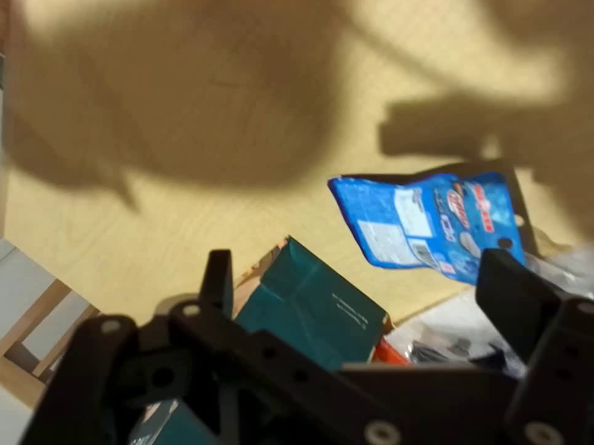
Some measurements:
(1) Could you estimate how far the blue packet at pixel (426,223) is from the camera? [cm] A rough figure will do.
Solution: About 29 centimetres from the camera.
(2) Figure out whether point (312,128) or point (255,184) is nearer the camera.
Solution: Point (312,128) sits closer.
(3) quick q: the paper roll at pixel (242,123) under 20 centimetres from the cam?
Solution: The camera can't see the paper roll from here.
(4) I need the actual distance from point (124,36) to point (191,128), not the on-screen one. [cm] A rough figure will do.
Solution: Roughly 8 centimetres.
